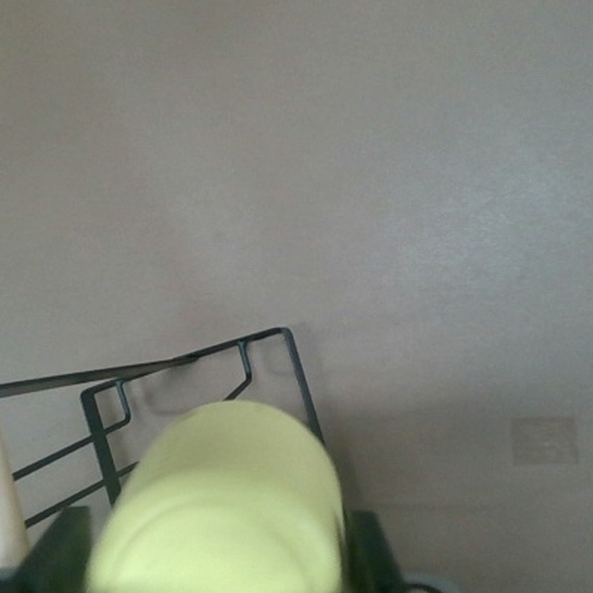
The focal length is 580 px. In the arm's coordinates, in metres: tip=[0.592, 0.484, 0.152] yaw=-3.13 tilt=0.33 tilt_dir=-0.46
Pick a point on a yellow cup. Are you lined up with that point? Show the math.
Yellow cup: at (222, 546)
Where the gripper would land: (223, 534)
Error right in the image ≈ 0.014 m
Error up in the image ≈ 0.011 m (as if seen from straight overhead; perspective puts the point's pixel below the landing spot)
Image right, in the arm's axes = (cos(yaw), sin(yaw)) = (cos(-3.13), sin(-3.13)) = (-1.000, -0.012)
Image up, in the arm's axes = (-sin(yaw), cos(yaw)) = (0.012, -1.000)
Move = error right · image right + error up · image up = 0.014 · (-1.000, -0.012) + 0.011 · (0.012, -1.000) = (-0.014, -0.011) m
Target = tip + move = (0.592, 0.484) + (-0.014, -0.011) = (0.578, 0.473) m
Length of the move = √((-0.014)² + (-0.011)²) = 0.018 m
Lined up (within 0.02 m)? 0.018 < 0.02, so yes
